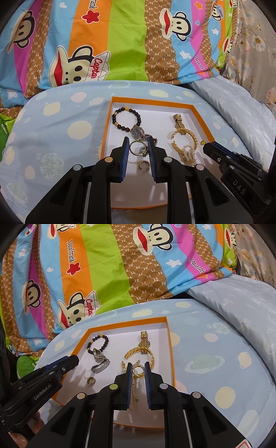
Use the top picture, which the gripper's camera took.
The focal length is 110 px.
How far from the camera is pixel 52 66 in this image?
0.24 meters

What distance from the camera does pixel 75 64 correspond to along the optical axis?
27.0 cm

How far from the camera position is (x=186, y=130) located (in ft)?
0.69

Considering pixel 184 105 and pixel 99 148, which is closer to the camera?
pixel 99 148

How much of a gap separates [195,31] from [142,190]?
2.368 ft

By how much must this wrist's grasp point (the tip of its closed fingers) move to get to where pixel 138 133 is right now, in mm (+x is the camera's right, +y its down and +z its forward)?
(1, 3, 54)

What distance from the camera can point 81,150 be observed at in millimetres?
149

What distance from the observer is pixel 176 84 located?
415 mm

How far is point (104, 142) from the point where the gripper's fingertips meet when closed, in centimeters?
5.4

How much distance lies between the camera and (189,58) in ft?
1.37

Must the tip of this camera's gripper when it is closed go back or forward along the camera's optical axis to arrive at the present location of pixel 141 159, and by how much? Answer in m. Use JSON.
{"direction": "forward", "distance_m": 0.029}

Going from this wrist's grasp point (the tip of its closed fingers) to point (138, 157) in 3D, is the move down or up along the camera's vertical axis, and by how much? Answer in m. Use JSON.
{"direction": "down", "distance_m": 0.039}

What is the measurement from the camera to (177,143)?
0.19 metres

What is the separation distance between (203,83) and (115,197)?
0.51m

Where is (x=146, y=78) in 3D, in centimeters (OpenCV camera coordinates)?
(3.2, -12.1, 36.2)

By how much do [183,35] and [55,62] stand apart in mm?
575

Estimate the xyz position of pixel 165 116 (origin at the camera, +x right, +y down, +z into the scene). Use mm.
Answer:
(64, 11, 247)

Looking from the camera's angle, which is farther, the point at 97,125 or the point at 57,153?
the point at 97,125

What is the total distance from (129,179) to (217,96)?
427mm

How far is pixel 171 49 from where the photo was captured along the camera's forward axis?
15.44 inches

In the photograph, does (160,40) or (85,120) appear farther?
(160,40)

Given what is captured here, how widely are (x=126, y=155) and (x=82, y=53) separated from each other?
0.34 meters

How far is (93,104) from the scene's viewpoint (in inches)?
9.28

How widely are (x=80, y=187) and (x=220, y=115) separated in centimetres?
42.9

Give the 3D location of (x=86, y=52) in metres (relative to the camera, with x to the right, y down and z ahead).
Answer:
(-0.168, -0.193, 0.276)

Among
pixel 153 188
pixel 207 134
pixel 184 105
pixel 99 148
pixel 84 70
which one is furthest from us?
pixel 84 70

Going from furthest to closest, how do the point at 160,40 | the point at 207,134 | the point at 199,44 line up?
the point at 199,44
the point at 160,40
the point at 207,134
